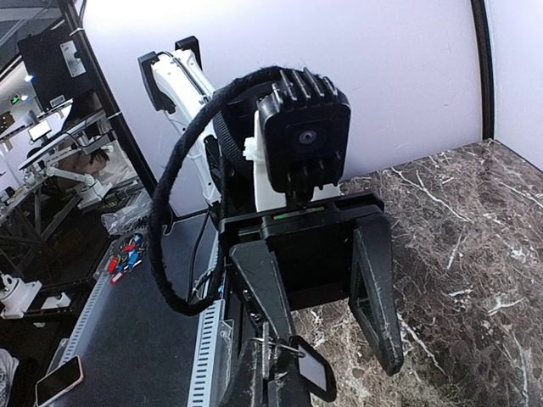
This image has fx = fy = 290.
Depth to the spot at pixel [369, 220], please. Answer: 158 millimetres.
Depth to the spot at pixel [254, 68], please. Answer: 636 millimetres.
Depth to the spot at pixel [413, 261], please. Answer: 454 millimetres.
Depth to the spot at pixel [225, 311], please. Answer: 502 millimetres.
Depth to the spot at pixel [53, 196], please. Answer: 3321 millimetres.
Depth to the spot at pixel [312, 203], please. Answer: 185 millimetres.
